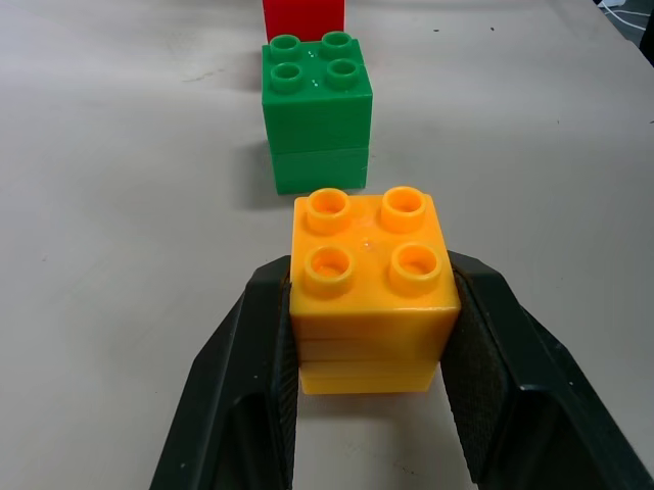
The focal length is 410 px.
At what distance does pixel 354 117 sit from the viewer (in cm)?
11.0

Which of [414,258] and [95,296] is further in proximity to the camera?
[95,296]

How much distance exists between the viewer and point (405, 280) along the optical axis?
0.238ft

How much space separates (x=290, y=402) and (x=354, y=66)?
89 millimetres

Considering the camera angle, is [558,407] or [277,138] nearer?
[558,407]

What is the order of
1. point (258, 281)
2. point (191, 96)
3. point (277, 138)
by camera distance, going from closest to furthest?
point (258, 281) → point (277, 138) → point (191, 96)

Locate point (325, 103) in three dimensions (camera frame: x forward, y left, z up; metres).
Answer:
(0.106, 0.000, 0.038)

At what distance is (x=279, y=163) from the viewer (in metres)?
0.124

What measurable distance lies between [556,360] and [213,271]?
9.1 centimetres

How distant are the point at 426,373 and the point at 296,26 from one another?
13.7cm

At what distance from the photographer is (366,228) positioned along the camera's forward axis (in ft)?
0.285

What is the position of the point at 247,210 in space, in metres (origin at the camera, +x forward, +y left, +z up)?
(0.135, 0.027, 0.012)

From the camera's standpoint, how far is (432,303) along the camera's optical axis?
2.86 inches

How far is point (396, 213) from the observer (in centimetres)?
8.3

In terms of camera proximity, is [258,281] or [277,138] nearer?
[258,281]

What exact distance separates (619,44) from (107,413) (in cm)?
26.7

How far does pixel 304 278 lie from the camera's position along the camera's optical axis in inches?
3.07

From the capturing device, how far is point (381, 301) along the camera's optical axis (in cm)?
7.3

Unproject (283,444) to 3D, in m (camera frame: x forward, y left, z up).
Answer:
(0.067, 0.007, -0.033)

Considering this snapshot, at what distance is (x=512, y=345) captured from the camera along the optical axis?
61 millimetres

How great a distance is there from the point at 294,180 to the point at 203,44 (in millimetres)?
117

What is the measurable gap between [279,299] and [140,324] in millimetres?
59

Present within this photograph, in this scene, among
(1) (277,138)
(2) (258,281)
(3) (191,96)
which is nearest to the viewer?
(2) (258,281)
